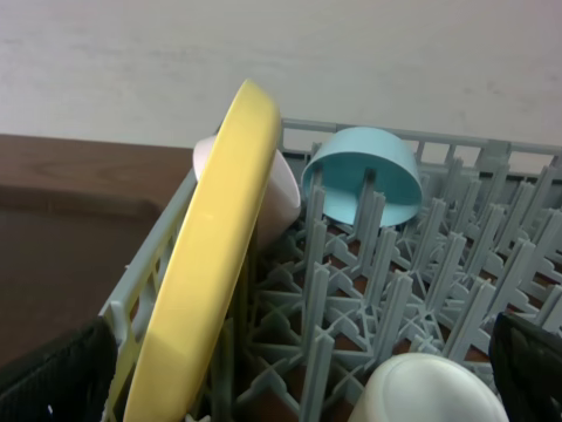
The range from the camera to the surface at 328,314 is 30.2 cm.
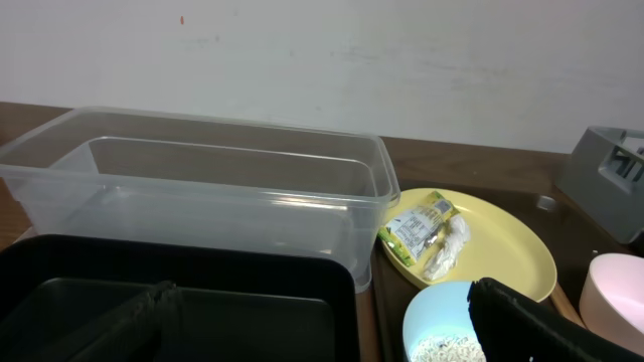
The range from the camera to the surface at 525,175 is 54.6 cm.
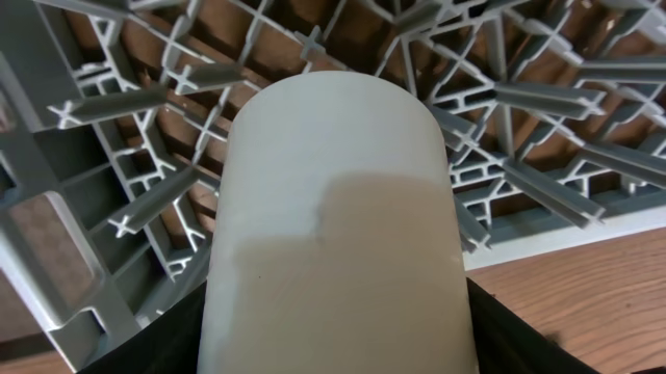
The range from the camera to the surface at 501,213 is 24.9 cm.
